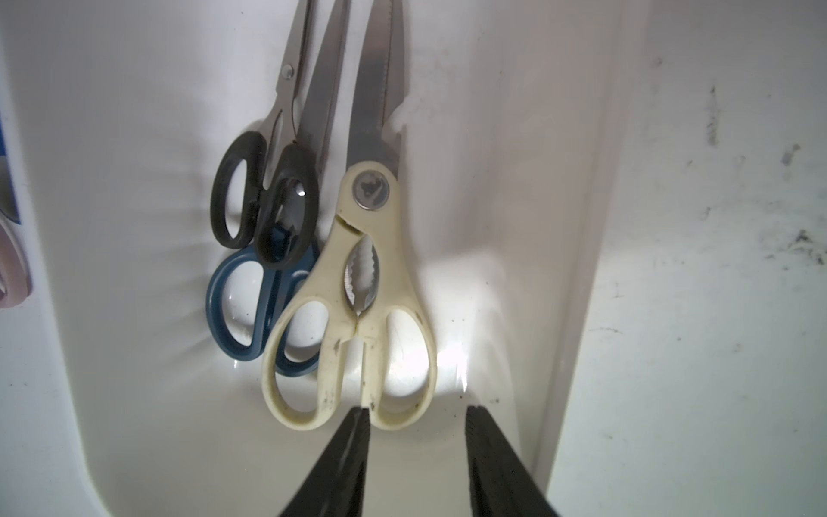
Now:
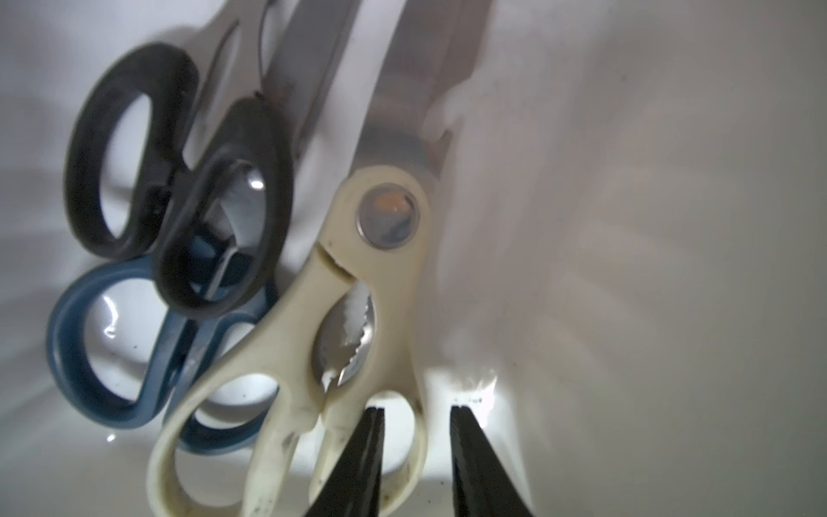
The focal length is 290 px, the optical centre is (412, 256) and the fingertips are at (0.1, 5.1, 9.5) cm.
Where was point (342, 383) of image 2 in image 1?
[366, 307]
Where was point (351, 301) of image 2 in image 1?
[362, 248]
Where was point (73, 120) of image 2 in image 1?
[212, 182]
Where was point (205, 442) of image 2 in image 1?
[295, 369]
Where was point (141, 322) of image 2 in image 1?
[249, 297]
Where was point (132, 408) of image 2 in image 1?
[248, 348]
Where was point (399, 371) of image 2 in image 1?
[400, 292]
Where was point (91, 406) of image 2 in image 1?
[227, 346]
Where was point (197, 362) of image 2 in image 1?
[280, 307]
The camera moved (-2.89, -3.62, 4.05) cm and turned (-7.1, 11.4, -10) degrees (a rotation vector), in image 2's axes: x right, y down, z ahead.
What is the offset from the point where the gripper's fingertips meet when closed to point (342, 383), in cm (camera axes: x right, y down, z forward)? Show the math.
In image 1: (366, 307)
Lens distortion: small
Corrected for the turn = (366, 307) rotated by (7.1, -11.4, 10) degrees = (300, 258)
Parallax in y = 258 - 383 = -125 px
Pixels from centre = 258 - 256 = 2 px
Depth = (focal length * move down - pixels from centre * move ahead) / parallax = (290 * (-3.62) - 2 * 4.05) / (-125) = (-1049.8 - 8.1) / (-125) = -1057.9 / (-125) = 8.5 cm
Right of the camera ≈ -2.0 cm
Down from the camera ≈ 3.5 cm
From the fingertips = (right, down, depth) - fingertips = (-2.0, 3.5, 8.5) - (0.1, 5.1, 9.5) = (-2.1, -1.6, -1.0) cm
Between the fingers? no
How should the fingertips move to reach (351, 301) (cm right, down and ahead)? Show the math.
In image 1: (362, 248)
Lens distortion: small
Corrected for the turn = (362, 248) rotated by (7.1, -11.4, 10) degrees = (304, 196)
Parallax in y = 196 - 301 = -105 px
Pixels from centre = 196 - 256 = -60 px
Depth = (focal length * move down - pixels from centre * move ahead) / parallax = (290 * (-3.62) - (-60) * 4.05) / (-105) = (-1049.8 - (-243)) / (-105) = -806.8 / (-105) = 7.7 cm
Right of the camera = (x - centre x) * depth / focal length = (351 - 412) * 7.7 / 290 = -1.6 cm
Down from the camera = (y - centre y) * depth / focal length = (301 - 256) * 7.7 / 290 = 1.2 cm
From the fingertips = (right, down, depth) - fingertips = (-1.6, 1.2, 7.7) - (0.1, 5.1, 9.5) = (-1.7, -3.9, -1.8) cm
Between the fingers? no
